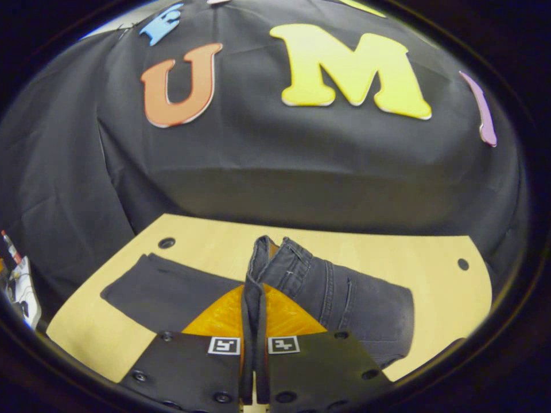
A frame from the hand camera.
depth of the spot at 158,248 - 409 mm
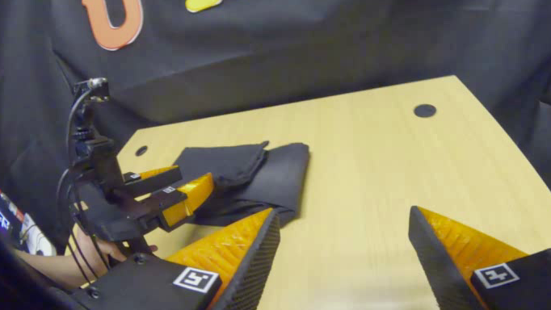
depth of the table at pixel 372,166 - 439 mm
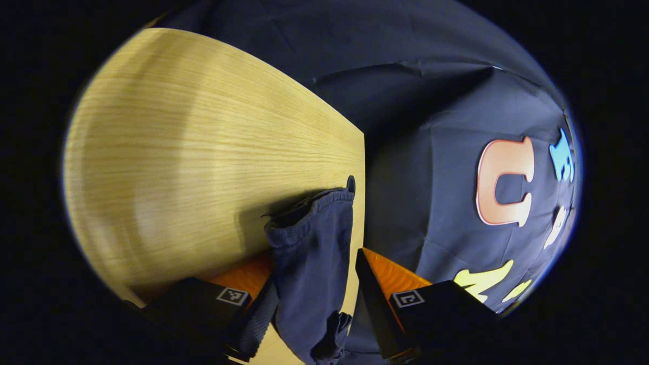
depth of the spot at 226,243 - 89 mm
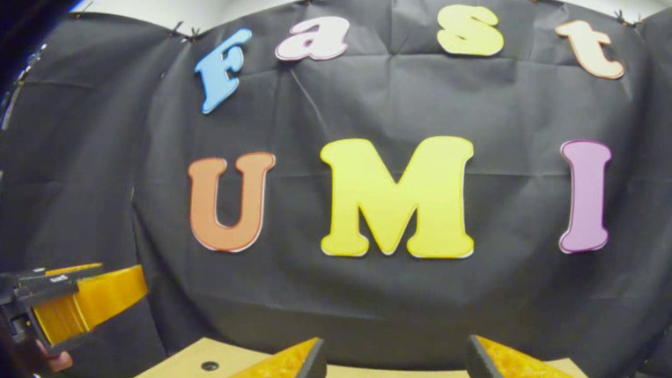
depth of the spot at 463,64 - 621 mm
